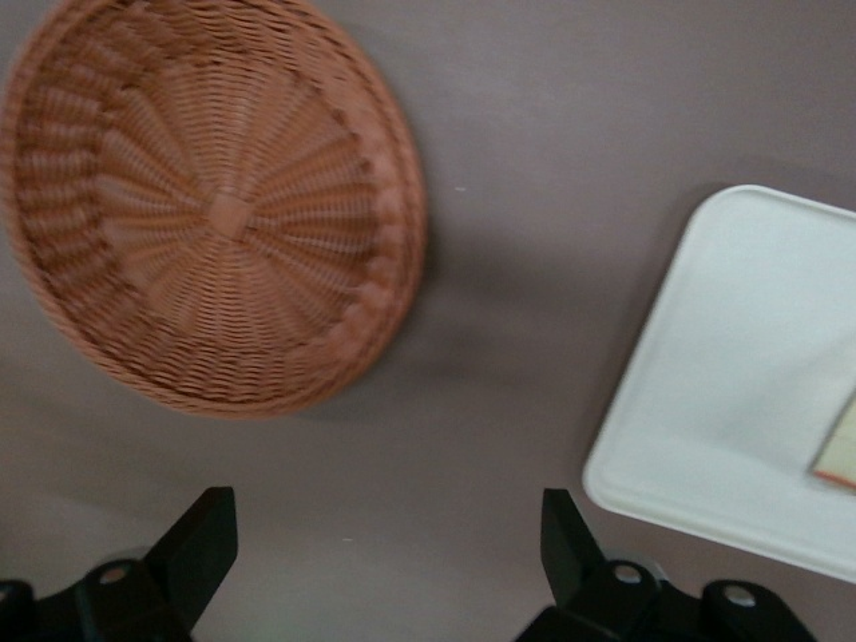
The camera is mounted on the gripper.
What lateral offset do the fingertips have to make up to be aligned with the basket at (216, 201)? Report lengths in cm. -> Left by 14.5 centimeters.
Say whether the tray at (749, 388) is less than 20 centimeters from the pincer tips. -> Nope.
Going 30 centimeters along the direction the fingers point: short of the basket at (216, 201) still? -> Nope.
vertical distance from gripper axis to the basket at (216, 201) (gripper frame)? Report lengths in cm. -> Up by 10.8 centimeters.
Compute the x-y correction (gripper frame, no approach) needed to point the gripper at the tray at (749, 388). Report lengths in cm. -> Right by 24.9 centimeters, down by 2.9 centimeters.
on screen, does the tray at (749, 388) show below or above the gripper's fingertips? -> Above.
